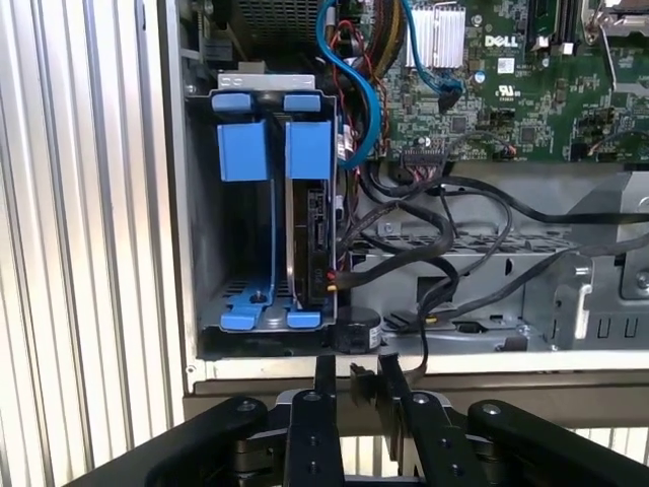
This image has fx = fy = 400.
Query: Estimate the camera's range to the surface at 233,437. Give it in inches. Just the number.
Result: 3.7
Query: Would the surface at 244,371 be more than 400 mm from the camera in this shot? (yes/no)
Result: no
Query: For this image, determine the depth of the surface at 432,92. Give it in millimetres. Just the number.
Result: 318
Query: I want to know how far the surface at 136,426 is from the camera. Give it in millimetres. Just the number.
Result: 362
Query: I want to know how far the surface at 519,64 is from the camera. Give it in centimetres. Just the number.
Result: 31.9
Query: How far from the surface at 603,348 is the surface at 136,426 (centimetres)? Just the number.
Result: 38.6
